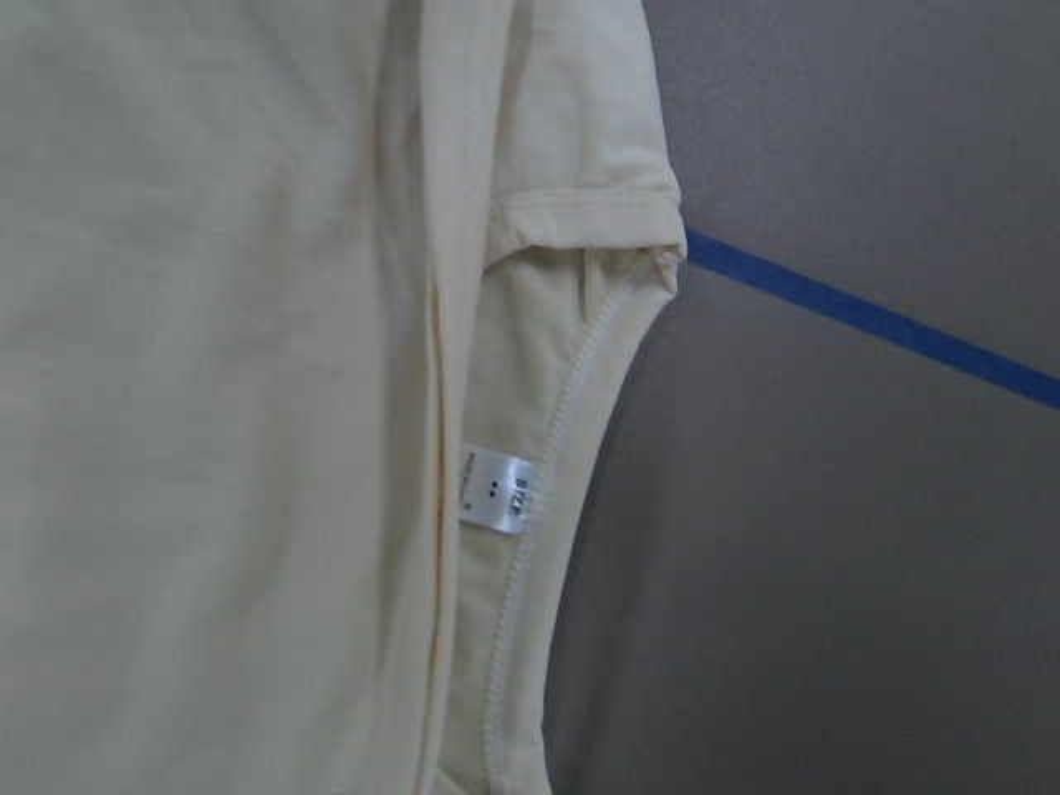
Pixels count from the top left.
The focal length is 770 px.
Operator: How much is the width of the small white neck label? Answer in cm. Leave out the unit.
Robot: 1.9
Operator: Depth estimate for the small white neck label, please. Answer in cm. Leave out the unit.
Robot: 21.4
